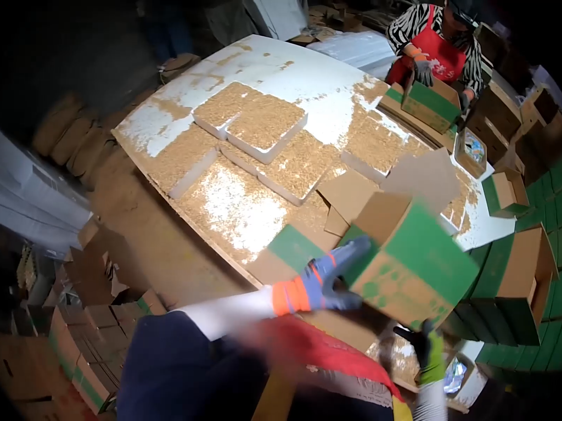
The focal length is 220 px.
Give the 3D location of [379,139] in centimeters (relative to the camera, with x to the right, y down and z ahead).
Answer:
(37.2, -26.8, 72.3)

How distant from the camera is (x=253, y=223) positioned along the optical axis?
693 mm

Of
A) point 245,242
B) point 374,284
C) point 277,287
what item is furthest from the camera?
point 245,242

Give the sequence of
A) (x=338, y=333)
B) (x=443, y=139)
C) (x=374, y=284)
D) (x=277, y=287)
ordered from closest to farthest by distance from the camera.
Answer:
(x=374, y=284) → (x=277, y=287) → (x=338, y=333) → (x=443, y=139)

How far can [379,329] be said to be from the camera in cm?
54.0

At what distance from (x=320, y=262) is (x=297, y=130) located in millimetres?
497

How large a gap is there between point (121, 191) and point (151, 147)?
109.2 centimetres

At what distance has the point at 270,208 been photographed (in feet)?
2.32

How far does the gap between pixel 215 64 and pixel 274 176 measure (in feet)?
3.12

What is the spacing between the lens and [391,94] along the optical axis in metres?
0.84

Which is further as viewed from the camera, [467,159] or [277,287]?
[467,159]

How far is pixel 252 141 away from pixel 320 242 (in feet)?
1.20

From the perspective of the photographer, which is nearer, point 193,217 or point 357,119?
point 193,217

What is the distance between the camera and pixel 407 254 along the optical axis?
0.30 meters

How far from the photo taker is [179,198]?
708 mm

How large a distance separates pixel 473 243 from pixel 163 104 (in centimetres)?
161.4

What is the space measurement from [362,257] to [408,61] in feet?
3.51

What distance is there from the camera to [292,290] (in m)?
0.35

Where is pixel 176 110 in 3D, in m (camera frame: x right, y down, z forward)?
(-0.509, -0.486, 0.877)

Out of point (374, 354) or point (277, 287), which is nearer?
point (277, 287)

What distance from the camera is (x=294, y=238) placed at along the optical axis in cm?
61.8

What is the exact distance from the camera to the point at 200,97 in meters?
0.91

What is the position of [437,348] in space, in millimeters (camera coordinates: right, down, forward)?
(316, 278, 279)
